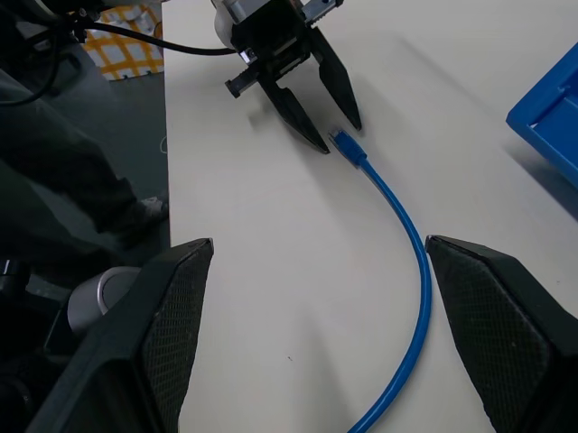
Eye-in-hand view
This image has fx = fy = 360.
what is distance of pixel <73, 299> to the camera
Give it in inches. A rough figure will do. 14 in
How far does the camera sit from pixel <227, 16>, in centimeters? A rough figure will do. 23 cm
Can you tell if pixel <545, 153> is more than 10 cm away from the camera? yes
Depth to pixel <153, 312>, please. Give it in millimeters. 63 mm
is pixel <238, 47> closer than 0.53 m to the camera yes
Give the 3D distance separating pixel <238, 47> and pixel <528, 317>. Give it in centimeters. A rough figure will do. 24 cm
